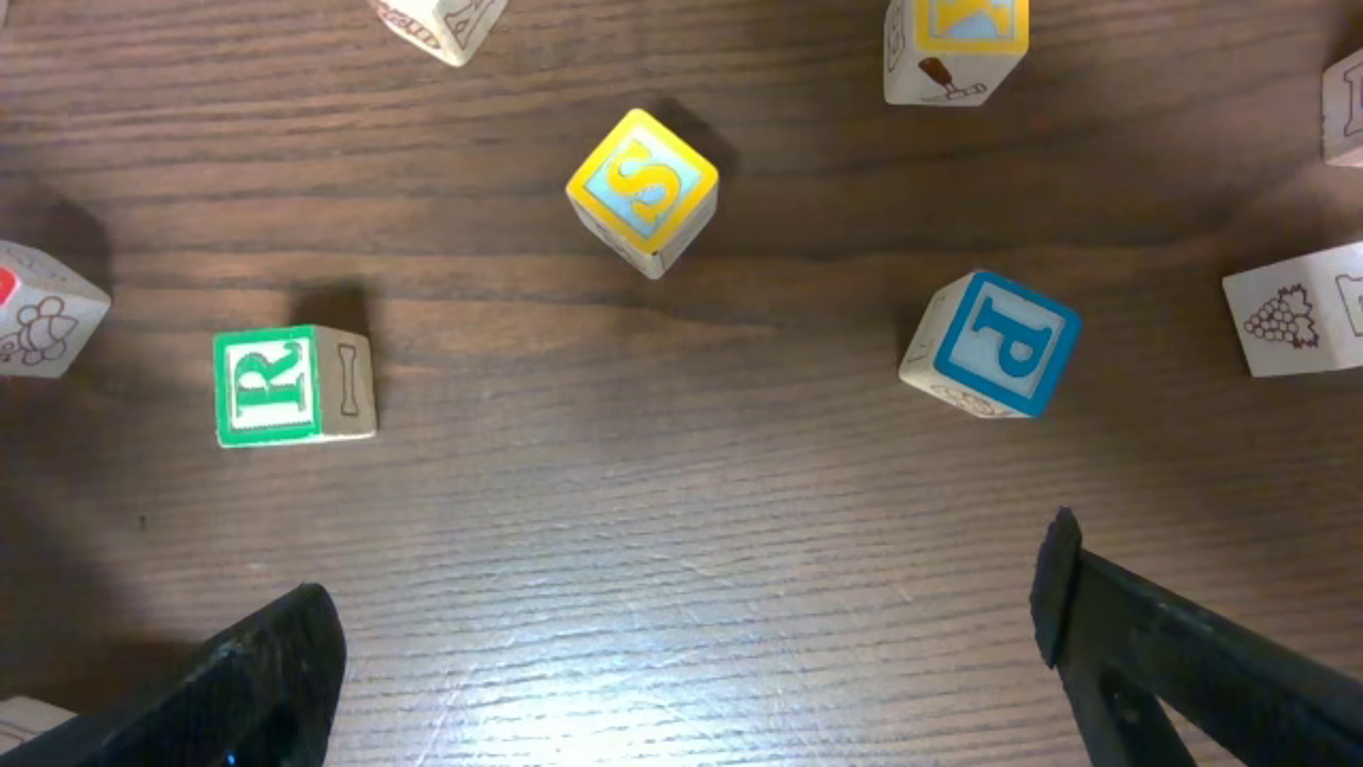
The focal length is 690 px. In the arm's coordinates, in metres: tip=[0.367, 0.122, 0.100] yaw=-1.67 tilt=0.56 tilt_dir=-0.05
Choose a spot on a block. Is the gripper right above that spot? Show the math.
Block: at (646, 184)
Spot straight below the gripper: (687, 548)
Offset right in the picture ≈ -0.011 m
Offset up in the picture ≈ 0.096 m
Picture right, in the arm's axes = (cos(yaw), sin(yaw)) = (cos(-1.67), sin(-1.67)) = (-0.099, -0.995)
Picture up, in the arm's axes = (-sin(yaw), cos(yaw)) = (0.995, -0.099)
Move = offset right × picture right + offset up × picture up = -0.011 × (-0.099, -0.995) + 0.096 × (0.995, -0.099) = (0.097, 0.001) m
Target = tip + move = (0.367, 0.122) + (0.097, 0.001) = (0.464, 0.123) m
Distance to move = √(0.097² + 0.001²) = 0.097 m
Lined up (within 0.02 m)? 0.097 ≥ 0.02, so no
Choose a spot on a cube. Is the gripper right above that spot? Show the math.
Cube: at (290, 371)
Spot straight below the gripper: (687, 548)
Offset right in the picture ≈ -0.103 m
Offset up in the picture ≈ 0.047 m
Picture right, in the arm's axes = (cos(yaw), sin(yaw)) = (cos(-1.67), sin(-1.67)) = (-0.099, -0.995)
Picture up, in the arm's axes = (-sin(yaw), cos(yaw)) = (0.995, -0.099)
Move = offset right × picture right + offset up × picture up = -0.103 × (-0.099, -0.995) + 0.047 × (0.995, -0.099) = (0.057, 0.098) m
Target = tip + move = (0.367, 0.122) + (0.057, 0.098) = (0.424, 0.220) m
Distance to move = √(0.057² + 0.098²) = 0.113 m
Lined up (within 0.02 m)? 0.113 ≥ 0.02, so no
